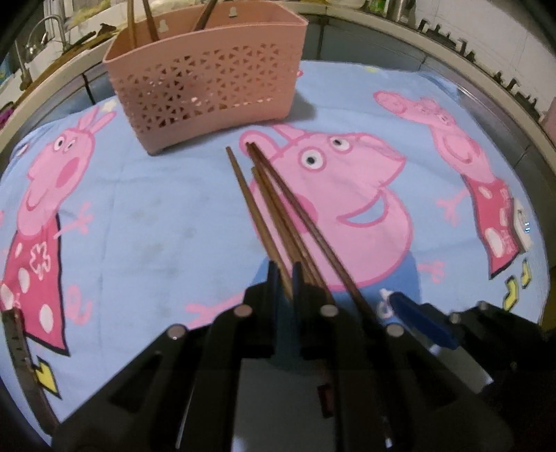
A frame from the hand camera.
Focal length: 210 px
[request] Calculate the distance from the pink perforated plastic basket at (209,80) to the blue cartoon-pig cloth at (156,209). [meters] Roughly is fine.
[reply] roughly 0.11 m
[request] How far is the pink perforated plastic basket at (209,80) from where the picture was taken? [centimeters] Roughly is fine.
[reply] roughly 13 cm
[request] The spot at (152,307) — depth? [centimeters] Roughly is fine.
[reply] roughly 11 cm
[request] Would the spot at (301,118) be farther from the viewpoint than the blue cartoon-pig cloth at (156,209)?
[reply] yes
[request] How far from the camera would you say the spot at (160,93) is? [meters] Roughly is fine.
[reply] roughly 0.12 m
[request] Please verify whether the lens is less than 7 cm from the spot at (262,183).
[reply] no
